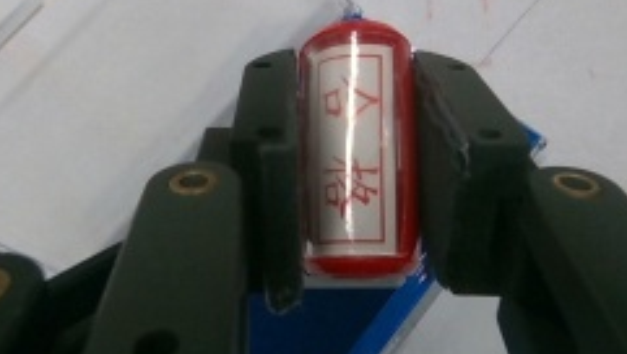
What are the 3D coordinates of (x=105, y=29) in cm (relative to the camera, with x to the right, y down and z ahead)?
(-8.8, -6.2, 23.6)

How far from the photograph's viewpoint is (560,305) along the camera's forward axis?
0.223 feet

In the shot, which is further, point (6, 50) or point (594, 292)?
point (6, 50)

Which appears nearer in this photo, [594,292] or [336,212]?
[594,292]

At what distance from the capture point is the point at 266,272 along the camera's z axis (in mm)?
89

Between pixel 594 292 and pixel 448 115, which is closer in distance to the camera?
pixel 594 292

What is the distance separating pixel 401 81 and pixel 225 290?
5.9 centimetres

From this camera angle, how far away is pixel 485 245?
3.46 inches

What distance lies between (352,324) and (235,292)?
0.129 m

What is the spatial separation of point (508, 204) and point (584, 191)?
1.1 cm

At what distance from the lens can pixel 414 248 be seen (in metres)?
0.103

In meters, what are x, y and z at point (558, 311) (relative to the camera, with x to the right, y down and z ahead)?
(0.031, 0.017, 0.073)

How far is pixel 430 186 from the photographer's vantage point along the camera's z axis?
0.319 ft

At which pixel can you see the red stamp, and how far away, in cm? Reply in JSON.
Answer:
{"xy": [355, 154], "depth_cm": 10.2}

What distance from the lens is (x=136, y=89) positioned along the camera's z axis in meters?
0.227

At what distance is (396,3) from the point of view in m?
0.226

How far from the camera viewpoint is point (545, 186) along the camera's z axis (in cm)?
7.9

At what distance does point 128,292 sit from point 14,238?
0.600 feet
